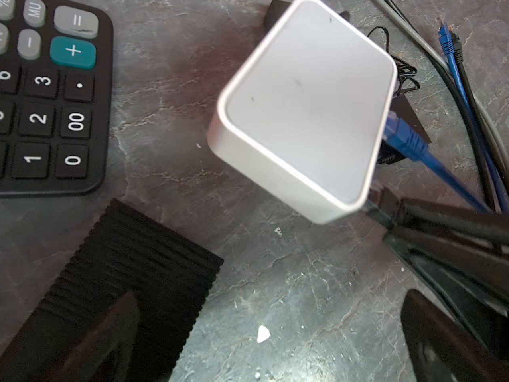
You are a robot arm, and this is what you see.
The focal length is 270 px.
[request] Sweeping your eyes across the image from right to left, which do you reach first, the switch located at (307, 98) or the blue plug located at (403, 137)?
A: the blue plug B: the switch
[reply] A: the blue plug
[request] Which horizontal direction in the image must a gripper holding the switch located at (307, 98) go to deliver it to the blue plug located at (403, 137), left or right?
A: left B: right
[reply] B: right
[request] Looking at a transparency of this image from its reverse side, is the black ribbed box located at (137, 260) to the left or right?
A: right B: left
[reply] A: right
